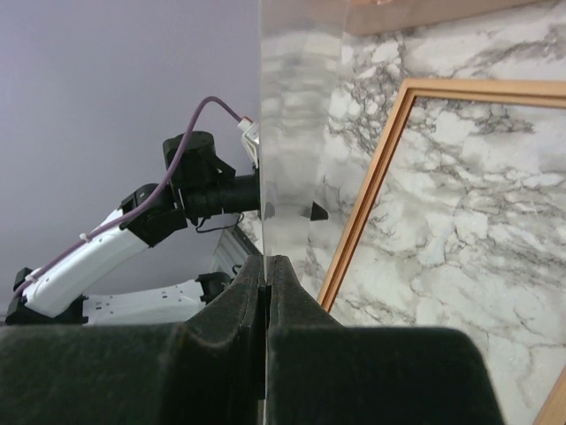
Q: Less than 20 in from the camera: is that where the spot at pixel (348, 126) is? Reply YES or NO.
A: NO
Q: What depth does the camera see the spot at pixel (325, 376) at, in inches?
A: 1.2
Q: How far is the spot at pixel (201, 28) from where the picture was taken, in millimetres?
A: 726
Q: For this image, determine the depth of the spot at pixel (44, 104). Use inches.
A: 25.6
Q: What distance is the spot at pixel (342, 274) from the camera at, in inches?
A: 22.2
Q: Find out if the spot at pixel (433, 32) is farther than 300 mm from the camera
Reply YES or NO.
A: YES
